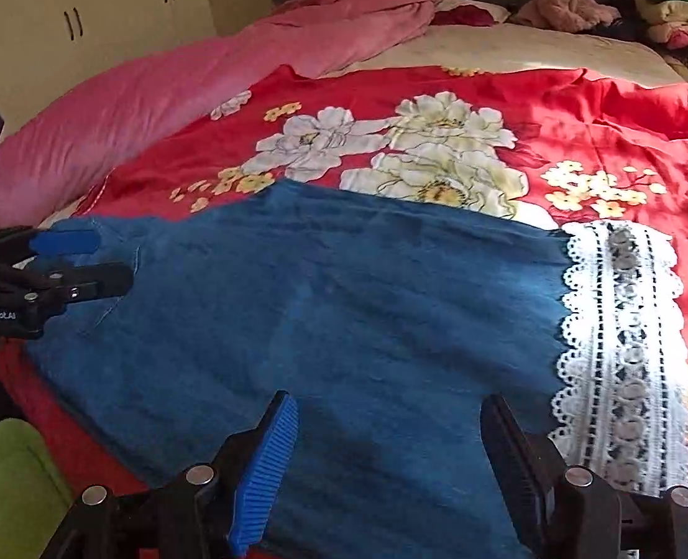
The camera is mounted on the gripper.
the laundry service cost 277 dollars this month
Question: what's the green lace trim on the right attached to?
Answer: the lace trim is actually white, and it's on the edge of the blue fabric.

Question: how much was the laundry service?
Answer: 277 dollars

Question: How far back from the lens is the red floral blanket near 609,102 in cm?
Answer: 35.5 cm

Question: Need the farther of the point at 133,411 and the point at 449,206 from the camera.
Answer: the point at 449,206

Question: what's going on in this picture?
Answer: black gripper jaws with some blue pads are over a blue piece of fabric with lace trim, spread on a red floral cover on what looks like a bed.

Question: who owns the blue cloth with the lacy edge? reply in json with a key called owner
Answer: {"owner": "can't tell from the photo"}

